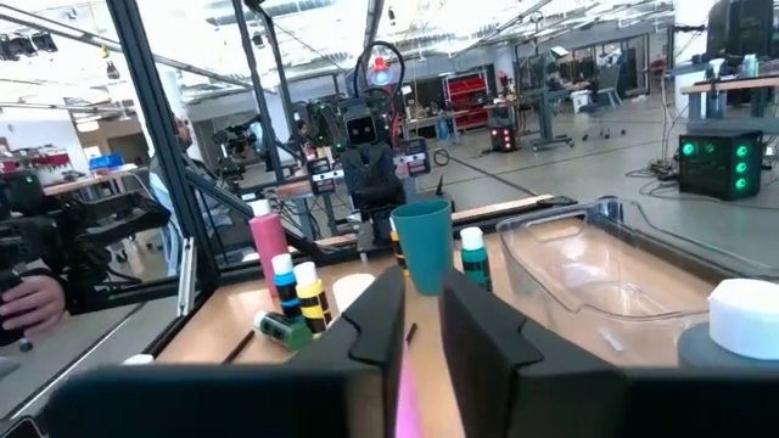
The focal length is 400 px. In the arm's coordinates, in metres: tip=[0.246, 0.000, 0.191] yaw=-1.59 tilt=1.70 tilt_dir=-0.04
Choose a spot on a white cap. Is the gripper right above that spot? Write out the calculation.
White cap: at (471, 235)
Going straight down, the gripper lands: below the image
Error right in the image: about 0.071 m
Error up in the image: about 0.373 m
Image right, in the arm's axes = (cos(yaw), sin(yaw)) = (cos(-1.59), sin(-1.59)) = (-0.019, -1.000)
Image up, in the arm's axes = (-sin(yaw), cos(yaw)) = (1.000, -0.019)
Move = error right * image right + error up * image up = 0.071 * (-0.019, -1.000) + 0.373 * (1.000, -0.019) = (0.372, -0.078) m
New position = tip + move = (0.246, 0.000) + (0.372, -0.078) = (0.618, -0.078) m
Distance to move = sqrt(0.372^2 + (-0.078)^2) = 0.380 m
Lined up (within 0.02 m)? 0.380 >= 0.02, so no
